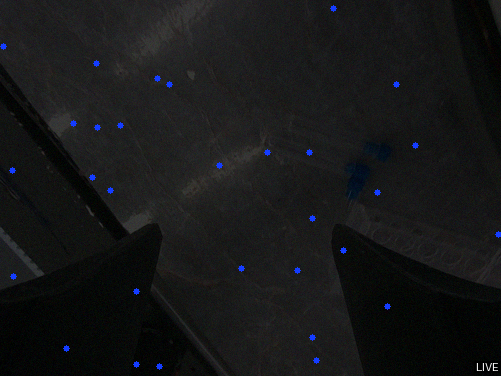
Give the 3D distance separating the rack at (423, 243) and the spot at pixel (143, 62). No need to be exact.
11 in
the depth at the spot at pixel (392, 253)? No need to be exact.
4 in
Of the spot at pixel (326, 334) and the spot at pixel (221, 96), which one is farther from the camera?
the spot at pixel (326, 334)
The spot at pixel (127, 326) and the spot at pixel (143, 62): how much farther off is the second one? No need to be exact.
6 in
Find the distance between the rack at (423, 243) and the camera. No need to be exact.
11 in
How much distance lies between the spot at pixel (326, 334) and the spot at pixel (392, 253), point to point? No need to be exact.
10 in
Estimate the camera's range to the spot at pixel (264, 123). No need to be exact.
10 in
